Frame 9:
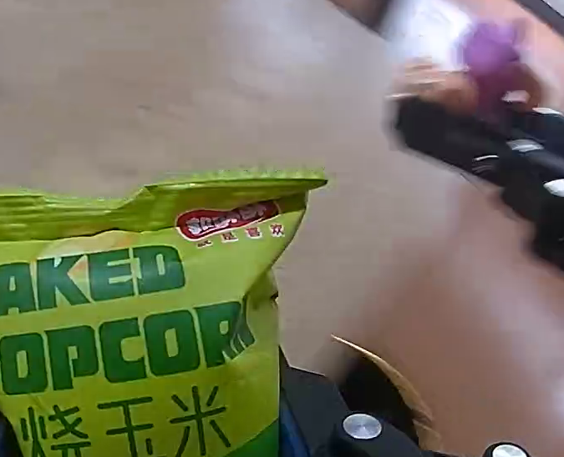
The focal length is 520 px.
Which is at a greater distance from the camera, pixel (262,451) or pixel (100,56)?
Pixel (100,56)
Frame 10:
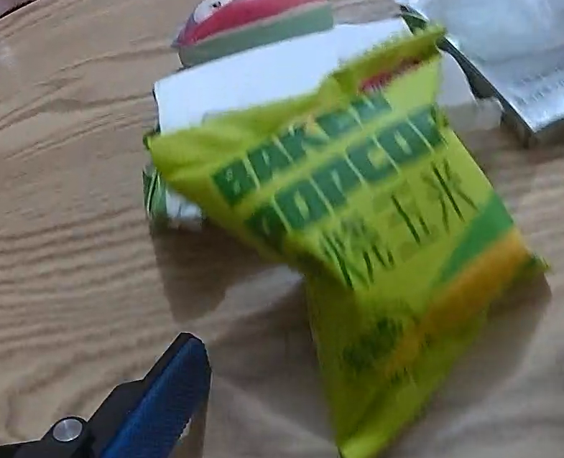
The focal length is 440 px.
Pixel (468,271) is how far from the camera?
8.4 centimetres
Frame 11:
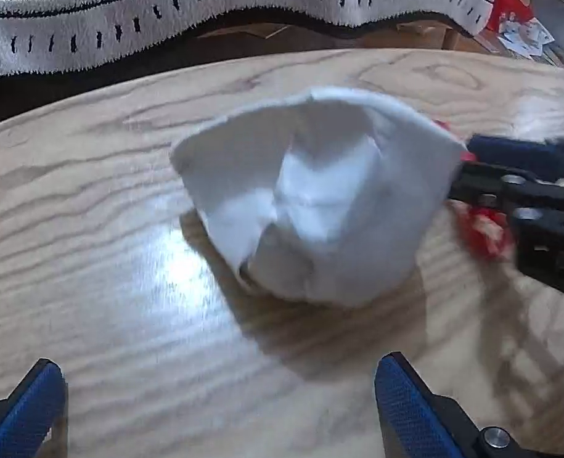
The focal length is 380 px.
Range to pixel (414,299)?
13.7 centimetres
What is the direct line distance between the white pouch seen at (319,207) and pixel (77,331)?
9.0 centimetres
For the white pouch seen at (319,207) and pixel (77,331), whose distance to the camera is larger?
Pixel (77,331)
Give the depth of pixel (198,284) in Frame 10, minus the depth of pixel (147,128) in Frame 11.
-3.1 centimetres
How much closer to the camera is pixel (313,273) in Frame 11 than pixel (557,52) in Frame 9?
260.6 centimetres
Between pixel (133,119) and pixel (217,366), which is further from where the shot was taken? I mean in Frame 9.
Pixel (133,119)
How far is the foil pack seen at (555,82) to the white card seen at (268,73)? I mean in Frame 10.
10.7 centimetres
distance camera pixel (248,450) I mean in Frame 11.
10.0 centimetres
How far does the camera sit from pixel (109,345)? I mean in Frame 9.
8.0 centimetres
